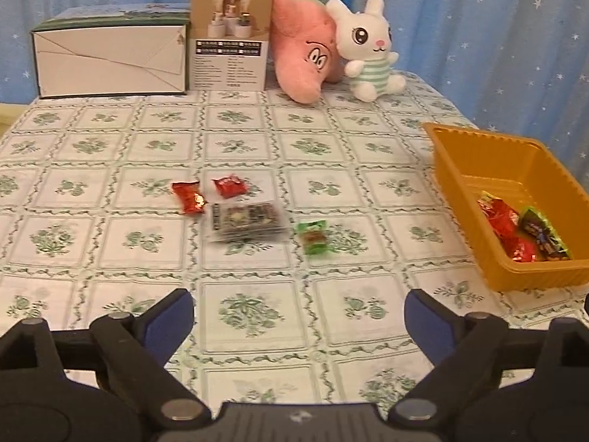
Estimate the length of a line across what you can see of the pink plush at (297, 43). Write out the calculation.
Actual size ~ 11.3 cm
Edges: (271, 48), (335, 38)
Size in pixels = sqrt((335 - 271)**2 + (48 - 38)**2) = 65 px
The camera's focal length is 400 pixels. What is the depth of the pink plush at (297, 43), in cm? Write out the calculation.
Depth = focal length * actual size / size in pixels = 400 * 11.3 / 65 = 69.5 cm
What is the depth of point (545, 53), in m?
0.844
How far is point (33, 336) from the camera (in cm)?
7.6
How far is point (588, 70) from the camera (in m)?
0.876
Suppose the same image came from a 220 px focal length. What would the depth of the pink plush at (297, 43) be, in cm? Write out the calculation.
Depth = focal length * actual size / size in pixels = 220 * 11.3 / 65 = 38.2 cm
